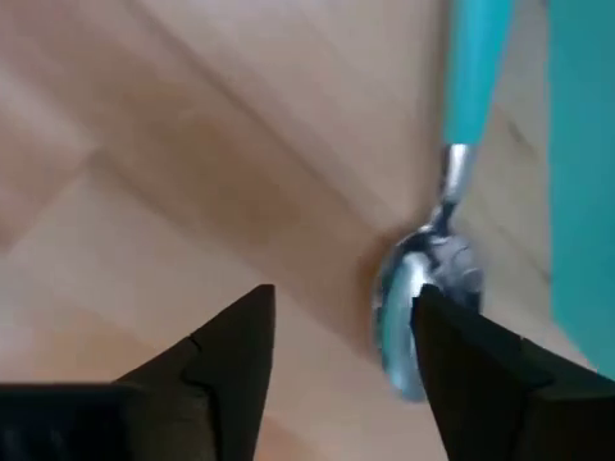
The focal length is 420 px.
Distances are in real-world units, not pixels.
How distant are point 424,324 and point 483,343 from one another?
0.074 ft

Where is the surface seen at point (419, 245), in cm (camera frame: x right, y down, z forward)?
(3.6, 0.5, 13.4)

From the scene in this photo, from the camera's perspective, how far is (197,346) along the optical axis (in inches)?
2.77

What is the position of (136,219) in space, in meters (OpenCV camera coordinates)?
(-0.050, -0.003, 0.121)

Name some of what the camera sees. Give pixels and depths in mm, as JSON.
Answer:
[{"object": "teal-handled spoon", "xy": [434, 243], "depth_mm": 134}]

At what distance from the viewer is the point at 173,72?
108 mm

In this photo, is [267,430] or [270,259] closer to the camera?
[270,259]

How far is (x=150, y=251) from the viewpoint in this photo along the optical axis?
12.5 cm

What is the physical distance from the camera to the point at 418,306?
98 mm

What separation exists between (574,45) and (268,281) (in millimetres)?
114

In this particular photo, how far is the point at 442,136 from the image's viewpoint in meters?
0.125

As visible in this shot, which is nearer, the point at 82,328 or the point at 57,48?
the point at 57,48

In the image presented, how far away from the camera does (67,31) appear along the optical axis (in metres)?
0.101

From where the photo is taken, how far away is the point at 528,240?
0.146m

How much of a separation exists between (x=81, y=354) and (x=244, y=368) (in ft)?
0.296

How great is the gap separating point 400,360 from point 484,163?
71 millimetres

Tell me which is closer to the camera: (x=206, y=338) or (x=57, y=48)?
(x=206, y=338)

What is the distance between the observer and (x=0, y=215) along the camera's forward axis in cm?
11.4
